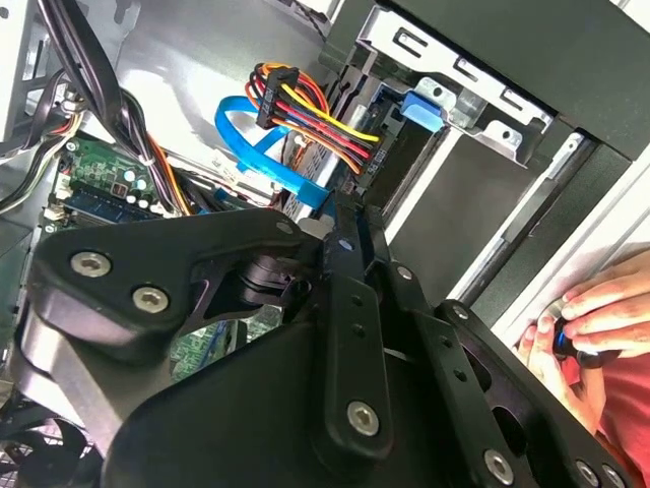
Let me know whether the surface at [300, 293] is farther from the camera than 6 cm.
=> Yes.
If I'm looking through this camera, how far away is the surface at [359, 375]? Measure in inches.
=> Looks like 2.9 in.
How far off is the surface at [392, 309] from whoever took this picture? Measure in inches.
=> Roughly 4.4 in.
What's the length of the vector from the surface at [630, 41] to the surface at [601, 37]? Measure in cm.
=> Somewhere around 1.1 cm.
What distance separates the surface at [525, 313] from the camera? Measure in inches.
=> 17.0 in from the camera.
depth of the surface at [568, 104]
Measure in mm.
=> The camera is 147 mm from the surface at [568, 104].
